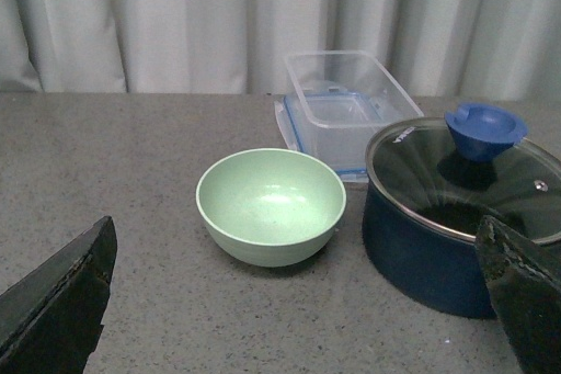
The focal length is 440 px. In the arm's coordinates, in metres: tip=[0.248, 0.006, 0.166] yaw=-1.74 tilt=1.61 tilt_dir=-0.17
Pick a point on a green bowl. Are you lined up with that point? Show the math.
Green bowl: at (273, 204)
Where the gripper would land, going straight down: below the image
Gap right in the image ≈ 0.009 m
Gap up in the image ≈ 0.289 m
Image right, in the arm's axes = (cos(yaw), sin(yaw)) = (cos(-1.74), sin(-1.74)) = (-0.168, -0.986)
Image up, in the arm's axes = (-sin(yaw), cos(yaw)) = (0.986, -0.168)
Move = gap right × image right + gap up × image up = 0.009 × (-0.168, -0.986) + 0.289 × (0.986, -0.168) = (0.283, -0.057) m
Goal = tip + move = (0.248, 0.006) + (0.283, -0.057) = (0.531, -0.051) m
Distance to move = √(0.283² + (-0.057)²) = 0.289 m
Lined up (within 0.02 m)? 0.289 ≥ 0.02, so no
